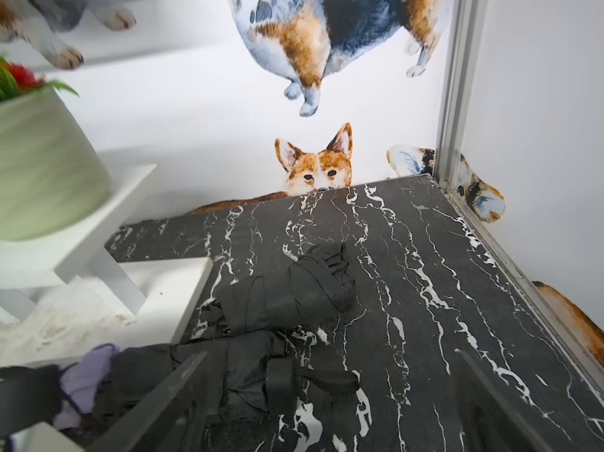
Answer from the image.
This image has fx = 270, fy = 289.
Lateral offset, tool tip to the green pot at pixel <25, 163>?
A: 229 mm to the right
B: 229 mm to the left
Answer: B
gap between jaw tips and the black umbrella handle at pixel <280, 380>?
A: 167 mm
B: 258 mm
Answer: A
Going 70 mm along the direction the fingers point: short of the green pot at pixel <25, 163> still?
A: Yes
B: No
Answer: A
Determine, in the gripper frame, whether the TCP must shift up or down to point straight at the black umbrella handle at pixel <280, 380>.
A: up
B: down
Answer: B
